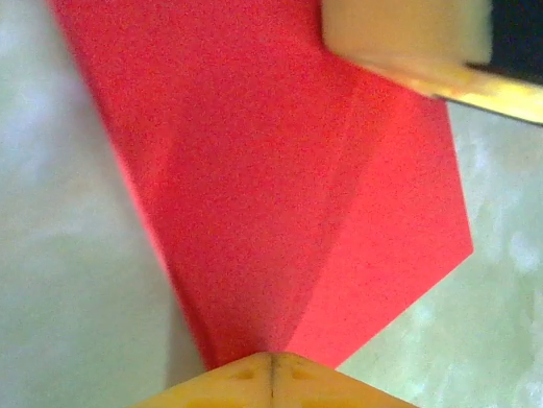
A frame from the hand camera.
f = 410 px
| closer one (point (x=193, y=69), point (x=335, y=212)) | point (x=193, y=69) |
| point (x=206, y=210) distance from lens | 8.4 centimetres |
| point (x=502, y=165) depth | 14.7 centimetres |
| point (x=116, y=394) depth value | 7.6 centimetres |
